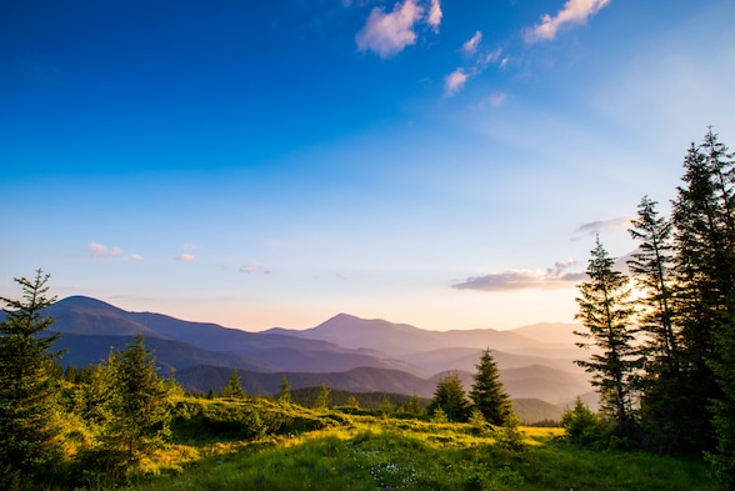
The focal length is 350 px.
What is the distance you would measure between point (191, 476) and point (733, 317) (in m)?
20.1

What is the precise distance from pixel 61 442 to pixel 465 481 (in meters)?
13.0

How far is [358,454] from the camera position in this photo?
42.1ft

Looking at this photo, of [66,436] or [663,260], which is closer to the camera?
[66,436]

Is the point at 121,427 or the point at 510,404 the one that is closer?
the point at 121,427

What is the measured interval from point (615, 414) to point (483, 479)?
62.2 feet

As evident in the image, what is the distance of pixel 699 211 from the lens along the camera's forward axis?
2086cm

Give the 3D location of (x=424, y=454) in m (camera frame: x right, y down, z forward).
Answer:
(2.47, 8.97, 14.97)

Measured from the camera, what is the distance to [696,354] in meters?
19.2

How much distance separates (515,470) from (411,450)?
4.64 meters

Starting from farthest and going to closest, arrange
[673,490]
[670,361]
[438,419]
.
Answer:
[438,419]
[670,361]
[673,490]

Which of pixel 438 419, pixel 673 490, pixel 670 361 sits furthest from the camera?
pixel 438 419

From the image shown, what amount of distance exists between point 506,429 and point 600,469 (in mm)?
4422

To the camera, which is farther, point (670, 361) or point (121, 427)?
point (670, 361)

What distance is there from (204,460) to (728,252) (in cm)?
2749

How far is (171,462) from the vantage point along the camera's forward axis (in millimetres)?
13803

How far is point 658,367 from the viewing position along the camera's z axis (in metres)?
20.8

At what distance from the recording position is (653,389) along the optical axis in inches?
839

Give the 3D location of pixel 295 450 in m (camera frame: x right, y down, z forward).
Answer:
(-2.78, 7.98, 13.69)

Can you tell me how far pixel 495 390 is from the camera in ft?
130

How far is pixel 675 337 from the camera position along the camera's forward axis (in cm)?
2132

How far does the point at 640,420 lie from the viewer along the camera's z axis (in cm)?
2129

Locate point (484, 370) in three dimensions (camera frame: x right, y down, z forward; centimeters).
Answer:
(1368, 1456, 4036)
